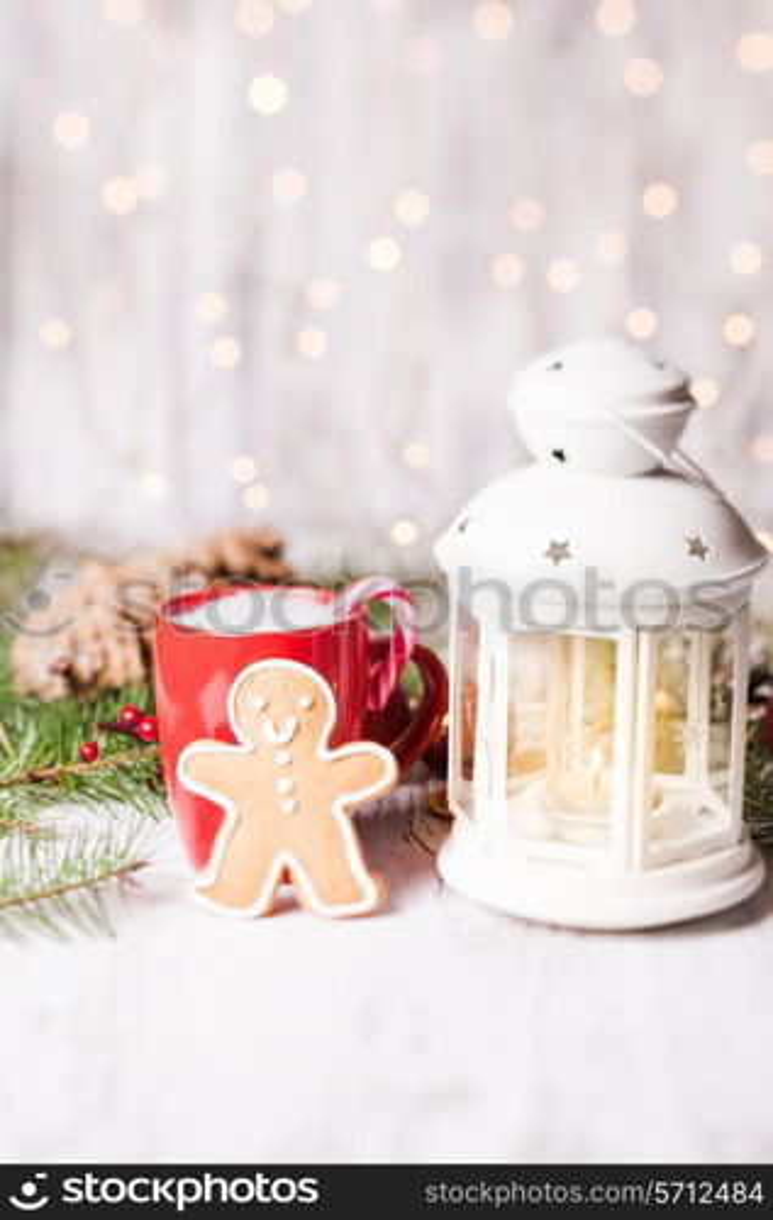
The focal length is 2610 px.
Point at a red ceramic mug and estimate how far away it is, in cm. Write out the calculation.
Pixel: (291, 635)
Opposite edges: (157, 699), (432, 652)
Apparent size = √((432 − 157)² + (699 − 652)²) = 279 px
Actual size ≈ 11.2 cm
Distance = focal length × actual size / apparent size = 2610 × 11.2 / 279 = 104.8 cm
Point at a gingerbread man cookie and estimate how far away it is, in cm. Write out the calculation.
Pixel: (286, 799)
Opposite edges: (274, 662), (308, 908)
Apparent size = √((308 − 274)² + (908 − 662)²) = 248 px
Actual size ≈ 9.7 cm
Distance = focal length × actual size / apparent size = 2610 × 9.7 / 248 = 102.1 cm
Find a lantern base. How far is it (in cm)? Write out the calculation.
Pixel: (598, 886)
Opposite edges: (442, 877), (752, 891)
Apparent size = √((752 − 442)² + (891 − 877)²) = 310 px
Actual size ≈ 11.9 cm
Distance = focal length × actual size / apparent size = 2610 × 11.9 / 310 = 100.2 cm
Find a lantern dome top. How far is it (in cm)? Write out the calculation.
Pixel: (603, 494)
Opposite edges: (510, 403), (759, 567)
Apparent size = √((759 − 510)² + (567 − 403)²) = 298 px
Actual size ≈ 11.2 cm
Distance = focal length × actual size / apparent size = 2610 × 11.2 / 298 = 98.1 cm
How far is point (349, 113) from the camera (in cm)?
139.4
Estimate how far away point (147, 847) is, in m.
1.093
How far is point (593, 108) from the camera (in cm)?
137.7
